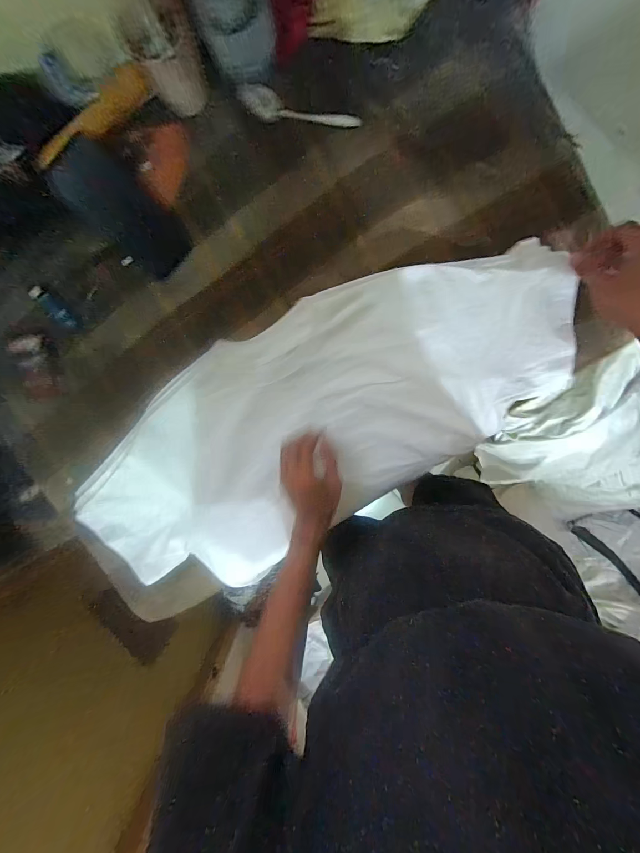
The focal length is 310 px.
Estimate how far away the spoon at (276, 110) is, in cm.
45.0
